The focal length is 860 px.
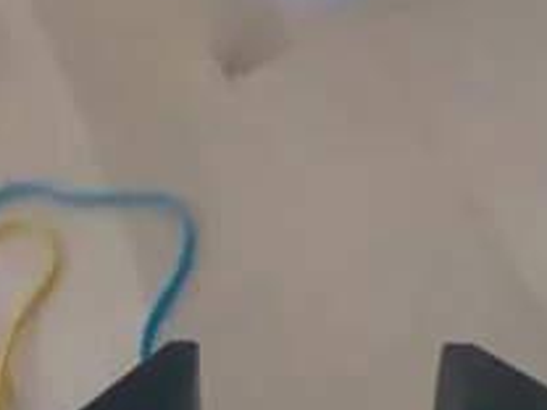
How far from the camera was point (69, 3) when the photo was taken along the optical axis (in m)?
0.283

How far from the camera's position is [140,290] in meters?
0.245

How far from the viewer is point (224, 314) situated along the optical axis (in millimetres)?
235

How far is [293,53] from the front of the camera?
0.253 metres

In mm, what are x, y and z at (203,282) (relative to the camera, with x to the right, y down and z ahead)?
(-20, 22, 240)

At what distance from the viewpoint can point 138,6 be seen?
275 mm

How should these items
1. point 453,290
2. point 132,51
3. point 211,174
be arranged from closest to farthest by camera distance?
point 453,290
point 211,174
point 132,51

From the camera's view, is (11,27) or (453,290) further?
(11,27)

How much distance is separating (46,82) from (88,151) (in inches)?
1.21

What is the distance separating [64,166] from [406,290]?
11.4 centimetres

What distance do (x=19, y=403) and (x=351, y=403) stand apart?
0.099 meters

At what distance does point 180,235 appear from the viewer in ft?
0.809

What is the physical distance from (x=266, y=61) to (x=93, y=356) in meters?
0.100

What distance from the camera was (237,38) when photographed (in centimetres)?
26.1

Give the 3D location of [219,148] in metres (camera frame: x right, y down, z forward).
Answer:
(-0.016, -0.016, 0.251)

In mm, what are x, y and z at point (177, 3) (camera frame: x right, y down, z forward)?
(-30, -63, 271)

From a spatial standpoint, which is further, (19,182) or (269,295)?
(19,182)

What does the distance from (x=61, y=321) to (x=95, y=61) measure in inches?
3.31

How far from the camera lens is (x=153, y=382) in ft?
0.300

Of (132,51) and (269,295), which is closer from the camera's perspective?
(269,295)

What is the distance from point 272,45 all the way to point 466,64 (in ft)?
0.188

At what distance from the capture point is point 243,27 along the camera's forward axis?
26.1cm

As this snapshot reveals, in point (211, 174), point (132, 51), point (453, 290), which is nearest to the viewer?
point (453, 290)
